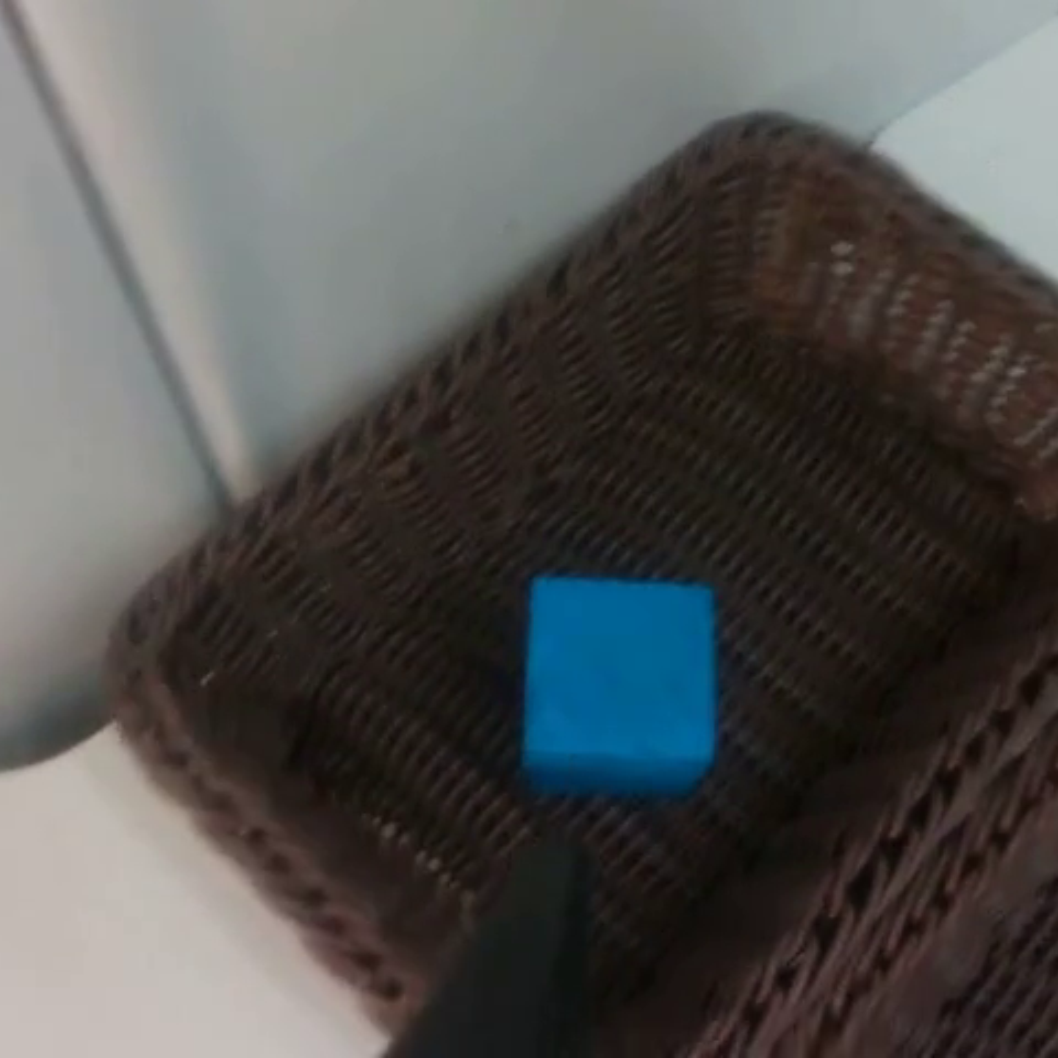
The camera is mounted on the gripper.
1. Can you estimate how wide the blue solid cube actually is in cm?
5.0
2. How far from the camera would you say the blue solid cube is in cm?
35.1
